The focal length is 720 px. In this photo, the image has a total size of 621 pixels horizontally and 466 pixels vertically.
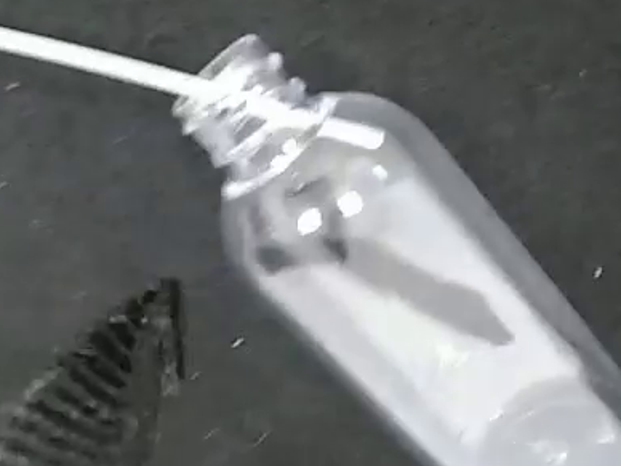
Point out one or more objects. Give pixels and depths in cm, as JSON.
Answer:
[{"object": "bare bottle", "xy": [418, 309], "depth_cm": 16.4}]

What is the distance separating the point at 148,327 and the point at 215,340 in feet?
0.198

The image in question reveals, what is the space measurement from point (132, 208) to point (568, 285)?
3.80 inches

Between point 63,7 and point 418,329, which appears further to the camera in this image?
point 418,329

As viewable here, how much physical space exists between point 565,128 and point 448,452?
0.281 ft

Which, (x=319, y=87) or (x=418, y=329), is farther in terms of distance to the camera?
(x=418, y=329)

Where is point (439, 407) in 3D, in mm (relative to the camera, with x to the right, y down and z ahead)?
(30, 42, 179)

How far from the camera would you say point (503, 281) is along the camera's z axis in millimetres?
161

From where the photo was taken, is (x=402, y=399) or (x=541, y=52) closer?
(x=541, y=52)

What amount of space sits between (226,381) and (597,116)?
3.99 inches

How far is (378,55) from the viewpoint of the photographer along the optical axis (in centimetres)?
13.9

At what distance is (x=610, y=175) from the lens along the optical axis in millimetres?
152

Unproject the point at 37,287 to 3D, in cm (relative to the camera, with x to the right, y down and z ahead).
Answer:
(-6.3, 1.3, 16.4)

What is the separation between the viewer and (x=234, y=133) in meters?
0.145

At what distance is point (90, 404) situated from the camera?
0.098 meters

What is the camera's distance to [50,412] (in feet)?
0.311

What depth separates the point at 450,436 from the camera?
0.183 metres

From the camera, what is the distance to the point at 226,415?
0.183 metres
